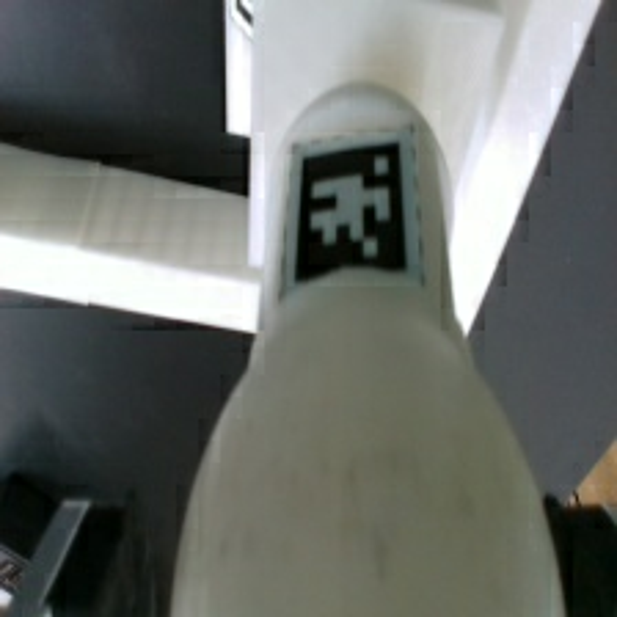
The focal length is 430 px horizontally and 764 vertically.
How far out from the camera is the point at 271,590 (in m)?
0.049

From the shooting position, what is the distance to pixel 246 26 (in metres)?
0.153

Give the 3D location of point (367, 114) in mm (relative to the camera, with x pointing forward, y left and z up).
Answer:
(95, -12, 23)

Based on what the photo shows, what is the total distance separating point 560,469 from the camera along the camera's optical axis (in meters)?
0.311

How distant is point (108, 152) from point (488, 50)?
0.164 metres

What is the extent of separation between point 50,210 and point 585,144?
230mm

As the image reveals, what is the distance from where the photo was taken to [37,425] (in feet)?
0.988

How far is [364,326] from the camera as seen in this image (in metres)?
0.065

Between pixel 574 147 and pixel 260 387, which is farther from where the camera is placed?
pixel 574 147

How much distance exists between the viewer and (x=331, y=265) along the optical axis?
81 mm

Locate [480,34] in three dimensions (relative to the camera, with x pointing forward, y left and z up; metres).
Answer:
(0.101, -0.039, 0.035)

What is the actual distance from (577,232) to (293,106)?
6.60 inches

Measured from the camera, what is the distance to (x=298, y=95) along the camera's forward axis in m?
0.107

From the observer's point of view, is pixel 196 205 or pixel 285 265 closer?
pixel 285 265

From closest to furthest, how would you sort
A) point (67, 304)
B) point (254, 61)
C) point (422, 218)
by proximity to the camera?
point (422, 218) → point (254, 61) → point (67, 304)

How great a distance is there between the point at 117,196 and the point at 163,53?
1.80 inches

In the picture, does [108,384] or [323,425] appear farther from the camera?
[108,384]

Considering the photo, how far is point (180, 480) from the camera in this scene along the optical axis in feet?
1.086

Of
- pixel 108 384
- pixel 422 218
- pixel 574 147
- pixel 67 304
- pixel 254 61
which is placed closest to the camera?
pixel 422 218

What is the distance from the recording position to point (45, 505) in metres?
0.346

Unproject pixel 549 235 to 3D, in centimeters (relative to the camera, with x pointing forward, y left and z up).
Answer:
(21.2, -11.5, 1.9)

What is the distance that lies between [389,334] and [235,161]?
0.146m

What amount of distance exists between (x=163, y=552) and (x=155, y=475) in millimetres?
83
